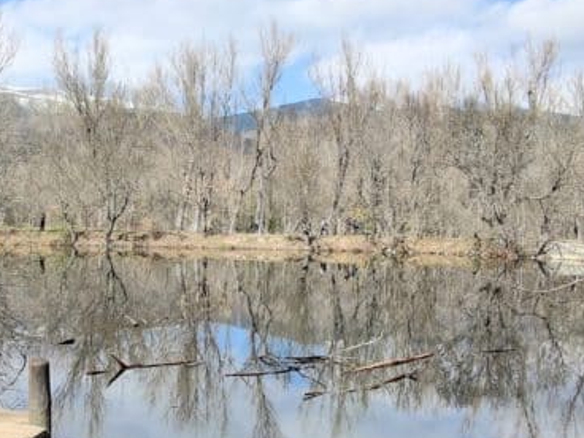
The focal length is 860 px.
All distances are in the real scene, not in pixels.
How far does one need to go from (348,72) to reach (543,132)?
1046 cm

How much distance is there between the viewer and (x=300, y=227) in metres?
46.5

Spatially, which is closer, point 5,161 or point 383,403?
point 383,403

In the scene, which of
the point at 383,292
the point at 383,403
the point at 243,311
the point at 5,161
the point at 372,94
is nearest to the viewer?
the point at 383,403

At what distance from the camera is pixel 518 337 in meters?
20.1

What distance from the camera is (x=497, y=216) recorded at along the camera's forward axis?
148ft

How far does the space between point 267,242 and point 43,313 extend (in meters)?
25.5

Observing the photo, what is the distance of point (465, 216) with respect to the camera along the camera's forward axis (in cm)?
4681

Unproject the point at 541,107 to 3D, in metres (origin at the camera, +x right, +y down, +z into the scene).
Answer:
(12.65, -5.69, 46.41)

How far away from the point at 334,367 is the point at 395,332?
4.32 meters

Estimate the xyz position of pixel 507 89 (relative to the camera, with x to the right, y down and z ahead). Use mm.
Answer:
(10964, -6656, 46659)

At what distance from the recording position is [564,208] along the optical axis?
46.0 m

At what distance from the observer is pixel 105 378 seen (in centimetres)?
1348

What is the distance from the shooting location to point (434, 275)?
112 feet

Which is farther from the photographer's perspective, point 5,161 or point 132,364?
point 5,161

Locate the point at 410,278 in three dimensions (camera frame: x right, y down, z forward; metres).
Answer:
(4.30, 2.24, 32.75)

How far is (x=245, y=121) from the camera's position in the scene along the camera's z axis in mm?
50170

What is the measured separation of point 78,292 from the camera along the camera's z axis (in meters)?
23.6

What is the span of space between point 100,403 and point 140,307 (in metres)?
9.91

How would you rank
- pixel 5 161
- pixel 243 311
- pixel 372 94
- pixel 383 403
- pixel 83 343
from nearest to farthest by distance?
pixel 383 403 → pixel 83 343 → pixel 243 311 → pixel 5 161 → pixel 372 94

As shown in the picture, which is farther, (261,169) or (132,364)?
(261,169)

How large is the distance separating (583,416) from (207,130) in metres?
36.3

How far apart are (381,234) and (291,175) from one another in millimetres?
5661
